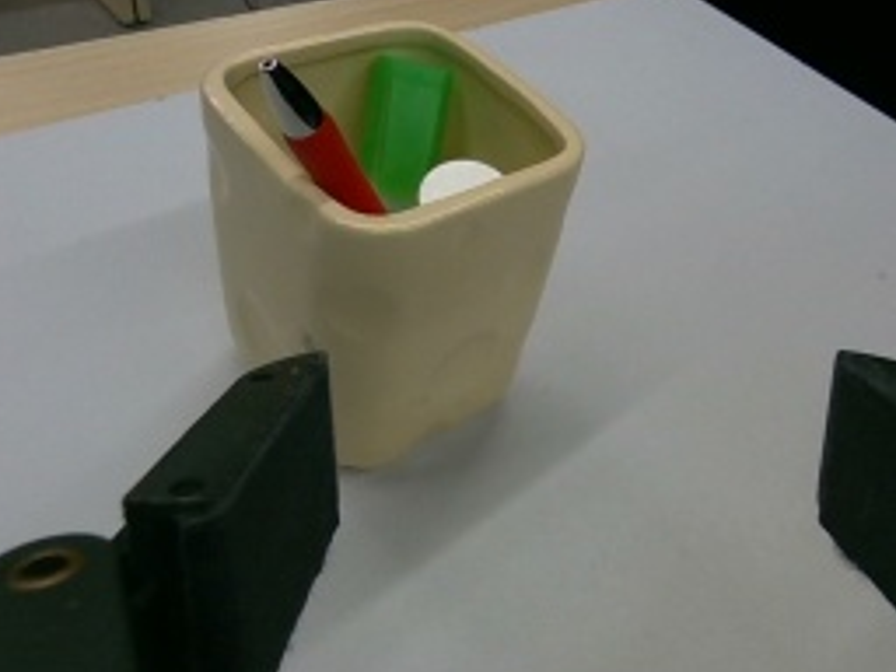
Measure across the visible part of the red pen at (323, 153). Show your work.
Actual size ≈ 3.8 cm
Edges: (269, 62), (358, 212)
Apparent size = √((358 − 269)² + (212 − 62)²) = 174 px
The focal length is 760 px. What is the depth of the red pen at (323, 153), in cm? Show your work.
Depth = focal length × actual size ÷ apparent size = 760 × 3.8 ÷ 174 = 16.6 cm
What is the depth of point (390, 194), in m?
0.232
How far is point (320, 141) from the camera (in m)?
0.164
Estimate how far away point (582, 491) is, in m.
0.268
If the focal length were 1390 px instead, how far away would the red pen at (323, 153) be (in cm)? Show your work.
Depth = focal length × actual size ÷ apparent size = 1390 × 3.8 ÷ 174 = 30.4 cm
